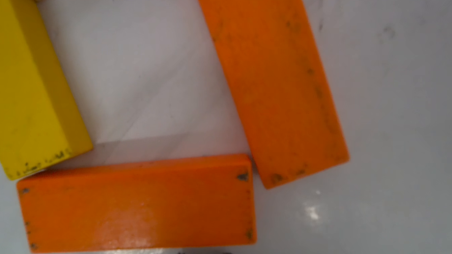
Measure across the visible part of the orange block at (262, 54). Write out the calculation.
Actual span ≈ 2.9 cm
Opposite edges: (223, 68), (313, 37)
Apparent span = √((313 - 223)² + (68 - 37)²) = 95 px
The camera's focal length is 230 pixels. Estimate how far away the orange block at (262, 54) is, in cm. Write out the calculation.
Depth = focal length · actual span / apparent span = 230 · 2.9 / 95 = 7.0 cm
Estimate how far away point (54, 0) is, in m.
0.088
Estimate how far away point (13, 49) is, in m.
0.079
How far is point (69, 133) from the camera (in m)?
0.085
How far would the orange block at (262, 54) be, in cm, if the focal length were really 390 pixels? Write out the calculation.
Depth = focal length · actual span / apparent span = 390 · 2.9 / 95 = 11.9 cm
